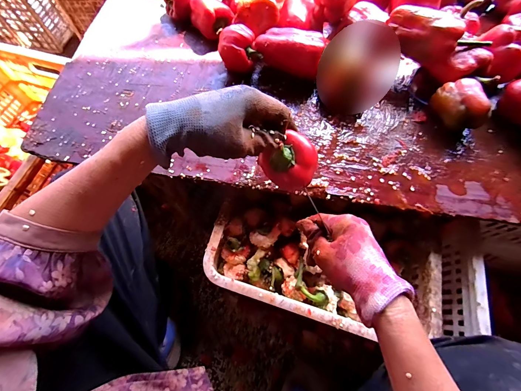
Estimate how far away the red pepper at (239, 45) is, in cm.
49.3
